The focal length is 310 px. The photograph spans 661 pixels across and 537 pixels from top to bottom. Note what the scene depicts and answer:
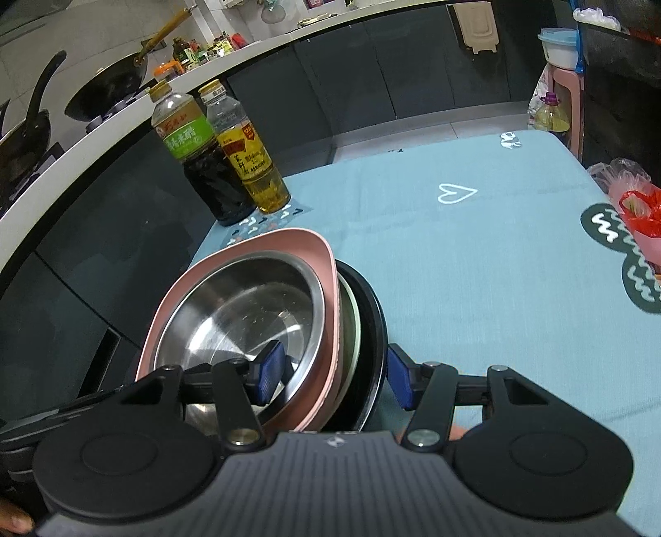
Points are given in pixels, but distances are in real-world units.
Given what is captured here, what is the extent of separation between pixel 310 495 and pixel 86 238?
53.5 centimetres

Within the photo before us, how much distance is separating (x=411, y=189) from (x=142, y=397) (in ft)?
1.238

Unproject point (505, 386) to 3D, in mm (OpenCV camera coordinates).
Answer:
(49, 32, 73)

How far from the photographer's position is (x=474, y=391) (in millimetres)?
82

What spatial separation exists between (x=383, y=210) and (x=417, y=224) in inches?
2.19

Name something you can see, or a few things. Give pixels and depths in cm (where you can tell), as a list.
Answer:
- red bag (640, 206)
- blue tablecloth (475, 256): 27.6 cm

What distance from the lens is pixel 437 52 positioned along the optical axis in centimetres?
122.9

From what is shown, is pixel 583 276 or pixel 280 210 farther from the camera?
pixel 280 210

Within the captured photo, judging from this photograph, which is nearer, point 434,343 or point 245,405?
point 245,405

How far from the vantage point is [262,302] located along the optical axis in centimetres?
19.4

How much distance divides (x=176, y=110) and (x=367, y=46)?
1.393m

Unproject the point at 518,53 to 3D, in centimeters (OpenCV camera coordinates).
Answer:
(98.4, -117.6, 108.2)

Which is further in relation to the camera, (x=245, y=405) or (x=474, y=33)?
(x=474, y=33)

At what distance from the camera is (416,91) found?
4.713ft

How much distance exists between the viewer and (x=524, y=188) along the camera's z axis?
307mm

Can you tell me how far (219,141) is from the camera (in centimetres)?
38.7

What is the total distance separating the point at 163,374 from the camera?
8.2 cm

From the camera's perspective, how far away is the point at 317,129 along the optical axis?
1.490 meters
